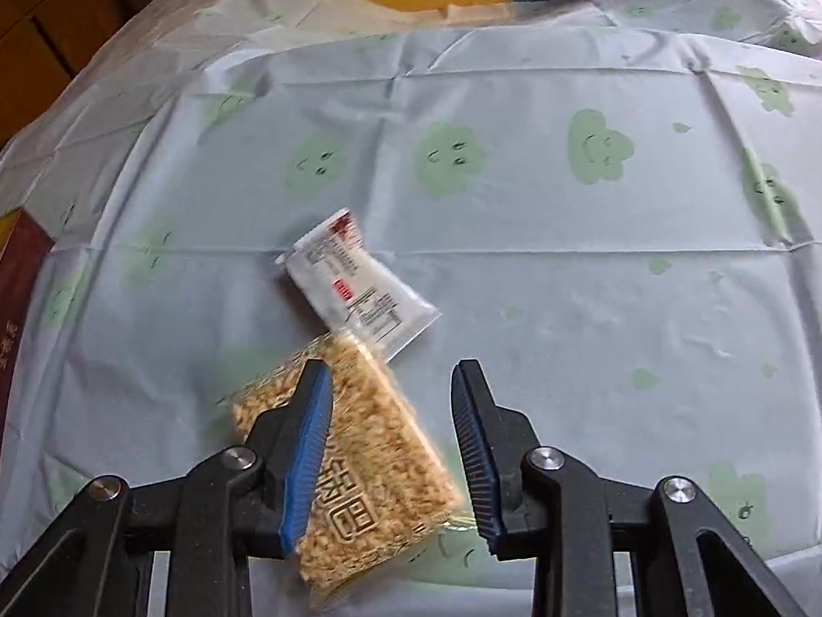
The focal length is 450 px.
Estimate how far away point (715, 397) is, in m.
0.165
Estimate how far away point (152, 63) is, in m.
0.519
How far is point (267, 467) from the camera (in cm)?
7.4
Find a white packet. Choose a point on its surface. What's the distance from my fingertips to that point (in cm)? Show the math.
Where the fingertips would meet: pixel (395, 376), depth: about 12.9 cm
White packet: pixel (354, 294), depth: about 23.0 cm
Ahead = object depth - fingertip depth = 23.0 - 12.9 = 10.1 cm
Right of the fingertips: about -2.0 cm
Down from the fingertips: about -1.5 cm
Straight-line distance = sqrt(ahead^2 + right^2 + down^2) = sqrt(10.1^2 + (-2.0)^2 + (-1.5)^2) = 10.4 cm
